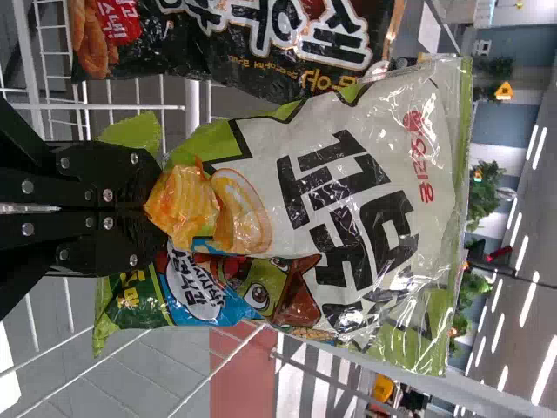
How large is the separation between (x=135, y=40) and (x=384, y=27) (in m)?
0.150

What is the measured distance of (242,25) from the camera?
198mm

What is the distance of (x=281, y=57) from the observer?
20.6cm

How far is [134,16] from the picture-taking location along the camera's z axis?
19.8cm

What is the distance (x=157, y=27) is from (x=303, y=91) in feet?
0.315

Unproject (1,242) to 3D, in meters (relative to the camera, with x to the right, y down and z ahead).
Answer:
(-0.068, 0.009, 0.082)

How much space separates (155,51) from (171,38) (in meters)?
0.013

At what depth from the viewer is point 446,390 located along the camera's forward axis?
24.7 cm

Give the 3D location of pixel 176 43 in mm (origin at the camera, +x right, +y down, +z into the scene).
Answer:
(-66, -102, 212)

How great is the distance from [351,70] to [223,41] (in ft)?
0.263

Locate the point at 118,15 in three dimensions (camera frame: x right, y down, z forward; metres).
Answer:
(-0.094, -0.111, 0.196)

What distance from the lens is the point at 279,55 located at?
0.672 ft

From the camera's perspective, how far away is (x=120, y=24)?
0.198 metres

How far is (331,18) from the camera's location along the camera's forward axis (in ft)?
0.644

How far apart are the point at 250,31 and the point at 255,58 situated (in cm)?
1.5

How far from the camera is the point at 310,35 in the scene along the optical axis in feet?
0.651

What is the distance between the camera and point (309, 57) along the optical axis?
0.674ft
